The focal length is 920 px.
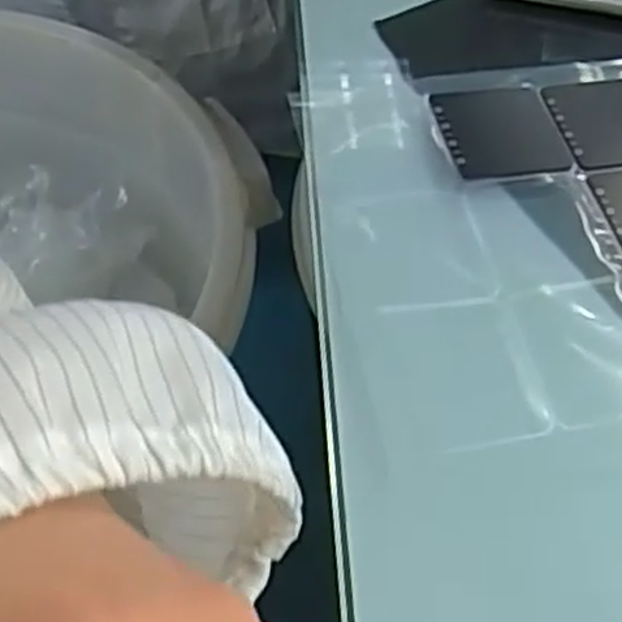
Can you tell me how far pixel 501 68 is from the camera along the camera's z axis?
0.41m

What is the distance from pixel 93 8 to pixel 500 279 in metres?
0.67

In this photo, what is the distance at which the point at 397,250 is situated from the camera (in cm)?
34.3

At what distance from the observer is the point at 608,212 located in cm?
36.0

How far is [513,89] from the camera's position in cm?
40.7

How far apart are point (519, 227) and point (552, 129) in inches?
2.27

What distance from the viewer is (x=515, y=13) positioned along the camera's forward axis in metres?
0.45

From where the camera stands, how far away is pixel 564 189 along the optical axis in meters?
0.37

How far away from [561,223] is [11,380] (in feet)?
0.80

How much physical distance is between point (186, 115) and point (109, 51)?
95mm

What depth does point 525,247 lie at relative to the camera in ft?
1.14

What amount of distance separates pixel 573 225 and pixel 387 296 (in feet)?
0.28

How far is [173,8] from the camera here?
87.7cm

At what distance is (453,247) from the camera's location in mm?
342

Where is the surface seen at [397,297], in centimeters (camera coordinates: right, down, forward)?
(3.2, -0.5, 32.6)

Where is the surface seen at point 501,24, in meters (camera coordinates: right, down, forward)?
(0.097, -0.144, 0.456)

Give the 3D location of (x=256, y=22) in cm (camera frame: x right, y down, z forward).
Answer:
(-4.9, -27.8, 90.2)
